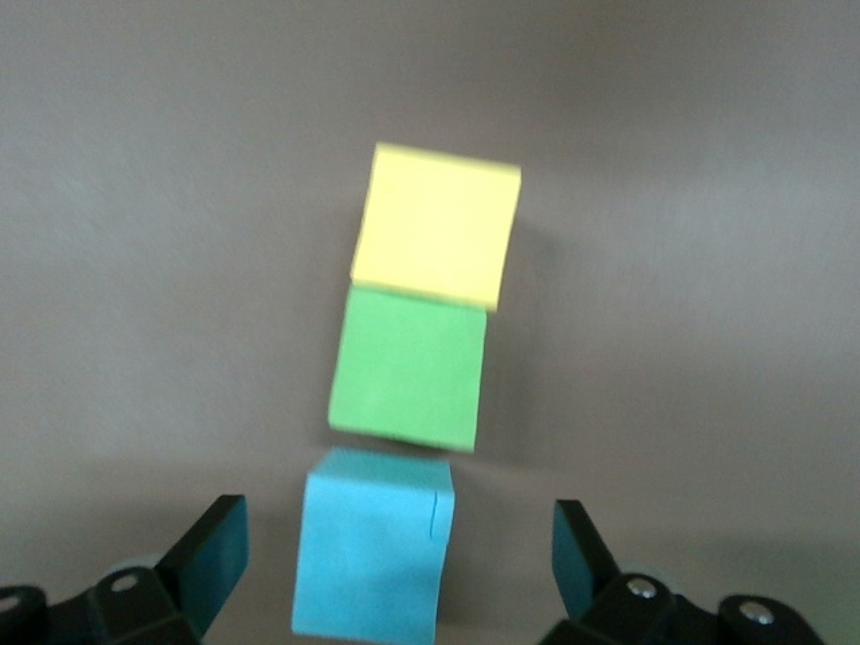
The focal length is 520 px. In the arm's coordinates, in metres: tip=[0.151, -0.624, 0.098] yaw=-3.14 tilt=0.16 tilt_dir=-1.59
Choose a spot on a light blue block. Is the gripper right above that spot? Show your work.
Light blue block: pixel (378, 516)
Going straight down, the gripper lands at: (406, 499)
Gap right in the image ≈ -0.011 m
Gap up in the image ≈ -0.007 m
Image right, in the arm's axes = (cos(yaw), sin(yaw)) = (cos(-3.14), sin(-3.14)) = (-1.000, -0.002)
Image up, in the arm's axes = (-sin(yaw), cos(yaw)) = (0.002, -1.000)
Move = gap right × image right + gap up × image up = -0.011 × (-1.000, -0.002) + (-0.007) × (0.002, -1.000) = (0.011, 0.007) m
Target = tip + move = (0.151, -0.624) + (0.011, 0.007) = (0.162, -0.617) m
Distance to move = √(0.011² + 0.007²) = 0.013 m
Lined up (within 0.02 m)? 0.013 < 0.02, so yes
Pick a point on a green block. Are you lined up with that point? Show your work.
Green block: pixel (407, 375)
Going straight down, the gripper lands at: (406, 499)
Gap right in the image ≈ 0.000 m
Gap up in the image ≈ 0.046 m
Image right, in the arm's axes = (cos(yaw), sin(yaw)) = (cos(-3.14), sin(-3.14)) = (-1.000, -0.002)
Image up, in the arm's axes = (-sin(yaw), cos(yaw)) = (0.002, -1.000)
Move = gap right × image right + gap up × image up = 0.000 × (-1.000, -0.002) + 0.046 × (0.002, -1.000) = (0.000, -0.046) m
Target = tip + move = (0.151, -0.624) + (0.000, -0.046) = (0.151, -0.670) m
Distance to move = √(0.000² + (-0.046)²) = 0.046 m
Lined up (within 0.02 m)? 0.046 ≥ 0.02, so no
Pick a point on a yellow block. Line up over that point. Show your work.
Yellow block: pixel (440, 208)
Going straight down, the gripper lands at: (406, 499)
Gap right in the image ≈ 0.014 m
Gap up in the image ≈ 0.115 m
Image right, in the arm's axes = (cos(yaw), sin(yaw)) = (cos(-3.14), sin(-3.14)) = (-1.000, -0.002)
Image up, in the arm's axes = (-sin(yaw), cos(yaw)) = (0.002, -1.000)
Move = gap right × image right + gap up × image up = 0.014 × (-1.000, -0.002) + 0.115 × (0.002, -1.000) = (-0.014, -0.115) m
Target = tip + move = (0.151, -0.624) + (-0.014, -0.115) = (0.137, -0.739) m
Distance to move = √((-0.014)² + (-0.115)²) = 0.116 m
Lined up before the move (within 0.02 m)? 0.116 ≥ 0.02, so no
